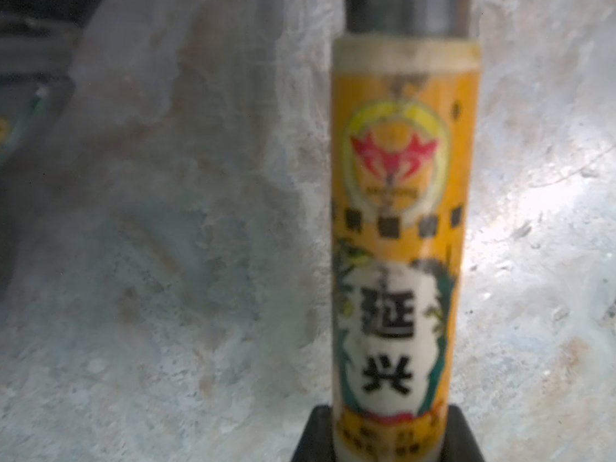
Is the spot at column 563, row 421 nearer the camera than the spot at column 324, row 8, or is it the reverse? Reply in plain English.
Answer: The spot at column 324, row 8 is closest.
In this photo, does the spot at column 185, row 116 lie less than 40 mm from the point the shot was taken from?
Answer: No.
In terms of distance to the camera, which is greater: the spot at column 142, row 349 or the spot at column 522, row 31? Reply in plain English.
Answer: Looks like the spot at column 142, row 349.
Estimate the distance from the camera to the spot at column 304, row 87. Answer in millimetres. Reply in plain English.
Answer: Its depth is about 91 mm.
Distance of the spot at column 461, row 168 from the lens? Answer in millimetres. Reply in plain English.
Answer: 49 mm.
